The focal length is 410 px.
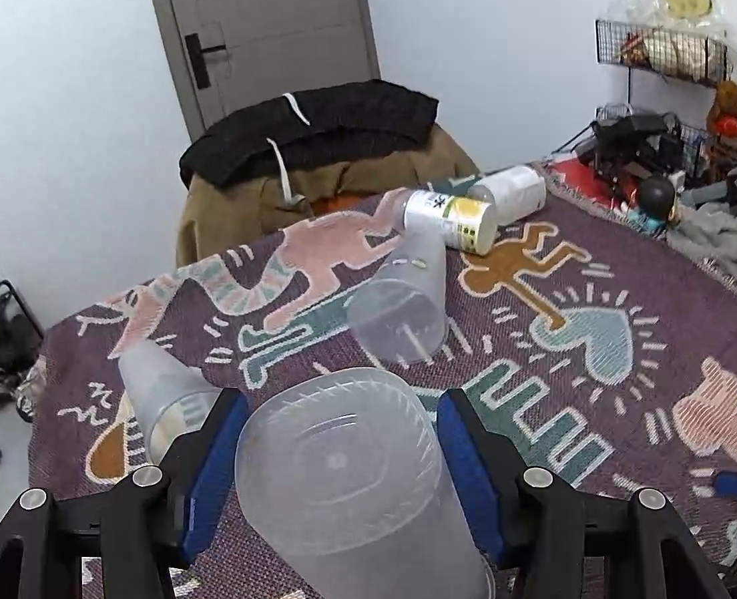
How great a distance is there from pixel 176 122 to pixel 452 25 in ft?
3.586

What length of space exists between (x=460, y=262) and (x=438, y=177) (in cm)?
28.5

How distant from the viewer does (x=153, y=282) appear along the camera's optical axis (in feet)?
1.509

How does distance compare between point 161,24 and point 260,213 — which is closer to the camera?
point 260,213

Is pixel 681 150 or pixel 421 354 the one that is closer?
pixel 421 354

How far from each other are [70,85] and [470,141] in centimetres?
152.0

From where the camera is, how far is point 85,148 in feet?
4.078

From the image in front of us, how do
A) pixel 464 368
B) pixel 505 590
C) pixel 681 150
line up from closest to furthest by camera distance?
pixel 505 590 → pixel 464 368 → pixel 681 150

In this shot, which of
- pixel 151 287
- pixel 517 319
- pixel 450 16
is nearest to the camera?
pixel 517 319

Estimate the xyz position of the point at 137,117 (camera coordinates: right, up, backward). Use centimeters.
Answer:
(-88.7, 70.4, -129.6)

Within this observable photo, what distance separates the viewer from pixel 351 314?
35.1cm

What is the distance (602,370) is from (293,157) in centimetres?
58.8

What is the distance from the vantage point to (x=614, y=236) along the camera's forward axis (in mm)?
474

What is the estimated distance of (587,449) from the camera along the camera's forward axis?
26.7cm

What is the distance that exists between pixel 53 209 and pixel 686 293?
1.911 meters

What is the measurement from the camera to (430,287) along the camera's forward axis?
337 mm

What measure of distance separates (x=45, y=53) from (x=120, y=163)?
587 millimetres

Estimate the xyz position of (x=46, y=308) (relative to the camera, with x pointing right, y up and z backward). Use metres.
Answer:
(-1.450, -0.053, -1.443)

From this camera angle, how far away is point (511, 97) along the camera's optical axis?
1074 mm

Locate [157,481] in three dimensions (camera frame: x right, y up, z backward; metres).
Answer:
(-0.043, -0.038, -0.071)

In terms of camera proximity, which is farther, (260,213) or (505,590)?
(260,213)

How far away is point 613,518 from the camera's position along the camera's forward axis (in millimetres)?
66

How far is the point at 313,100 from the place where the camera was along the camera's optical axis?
2.287ft
